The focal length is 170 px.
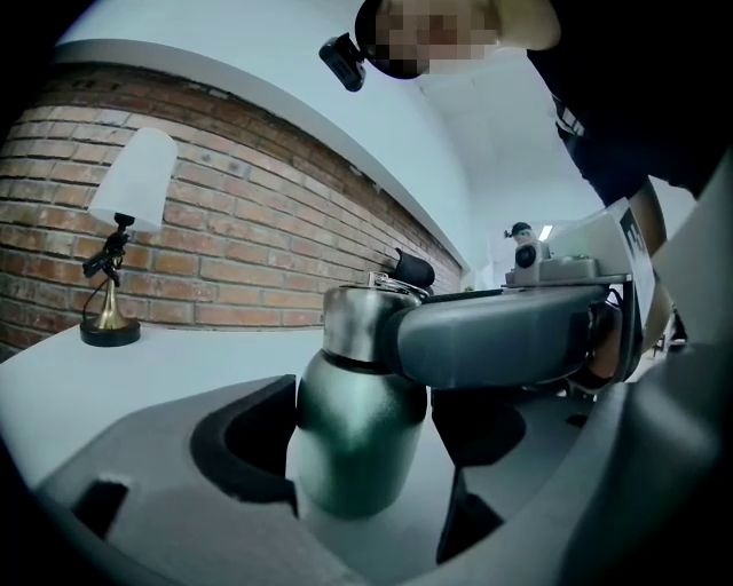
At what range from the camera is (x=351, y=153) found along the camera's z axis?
0.56 metres

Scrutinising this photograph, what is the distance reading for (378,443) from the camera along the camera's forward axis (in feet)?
0.25

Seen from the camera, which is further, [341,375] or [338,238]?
[338,238]

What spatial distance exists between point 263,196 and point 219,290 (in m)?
0.29

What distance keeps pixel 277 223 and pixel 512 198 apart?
10.380 feet

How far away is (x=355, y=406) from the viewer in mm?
78

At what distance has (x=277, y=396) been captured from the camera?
7.6 cm

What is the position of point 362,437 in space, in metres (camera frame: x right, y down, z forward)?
(-0.004, 0.079, 0.076)

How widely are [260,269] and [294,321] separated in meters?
0.19

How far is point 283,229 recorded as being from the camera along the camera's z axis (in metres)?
0.48

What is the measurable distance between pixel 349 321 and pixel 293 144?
0.69 metres

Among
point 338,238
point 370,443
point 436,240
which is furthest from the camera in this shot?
point 436,240

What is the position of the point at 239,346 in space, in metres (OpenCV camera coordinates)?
(-0.284, 0.121, 0.320)

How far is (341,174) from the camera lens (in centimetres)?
63.2

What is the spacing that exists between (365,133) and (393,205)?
43.4 centimetres

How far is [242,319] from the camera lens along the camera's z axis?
40.0 centimetres

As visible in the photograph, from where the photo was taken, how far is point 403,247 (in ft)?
3.35

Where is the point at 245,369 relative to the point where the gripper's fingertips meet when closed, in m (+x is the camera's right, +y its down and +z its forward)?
(-0.228, 0.086, 0.146)

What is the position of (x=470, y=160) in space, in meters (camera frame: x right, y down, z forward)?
(1.583, -2.055, 2.103)

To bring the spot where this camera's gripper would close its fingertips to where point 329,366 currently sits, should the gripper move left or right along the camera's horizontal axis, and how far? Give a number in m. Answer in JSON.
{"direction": "left", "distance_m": 0.029}

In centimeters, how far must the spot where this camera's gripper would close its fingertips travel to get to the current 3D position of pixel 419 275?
83.8

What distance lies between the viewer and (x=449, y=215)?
4.227 feet

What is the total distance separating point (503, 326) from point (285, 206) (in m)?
0.60

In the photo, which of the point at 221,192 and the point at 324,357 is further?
the point at 221,192

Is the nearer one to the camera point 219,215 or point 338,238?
point 219,215

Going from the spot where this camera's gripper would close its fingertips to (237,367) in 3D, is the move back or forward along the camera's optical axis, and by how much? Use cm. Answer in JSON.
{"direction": "forward", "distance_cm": 13.8}

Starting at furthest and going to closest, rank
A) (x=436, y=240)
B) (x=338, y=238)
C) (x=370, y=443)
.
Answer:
(x=436, y=240)
(x=338, y=238)
(x=370, y=443)
